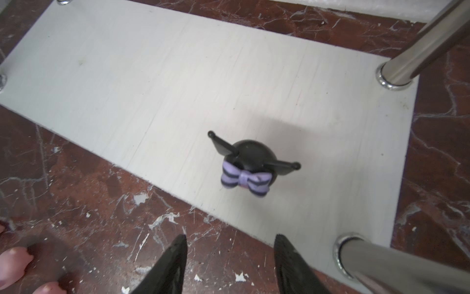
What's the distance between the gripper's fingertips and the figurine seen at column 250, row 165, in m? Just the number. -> 0.043
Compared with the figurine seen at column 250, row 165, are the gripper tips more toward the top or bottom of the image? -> bottom
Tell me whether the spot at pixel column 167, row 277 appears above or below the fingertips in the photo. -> below
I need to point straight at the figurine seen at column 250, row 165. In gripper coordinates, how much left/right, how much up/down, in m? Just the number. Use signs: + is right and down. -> (0.014, -0.035)
